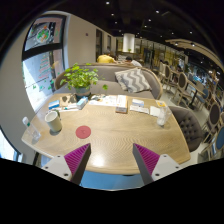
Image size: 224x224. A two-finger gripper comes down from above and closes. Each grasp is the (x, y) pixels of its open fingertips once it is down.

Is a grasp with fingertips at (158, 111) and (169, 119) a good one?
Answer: Yes

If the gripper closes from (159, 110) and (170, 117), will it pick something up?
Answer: Yes

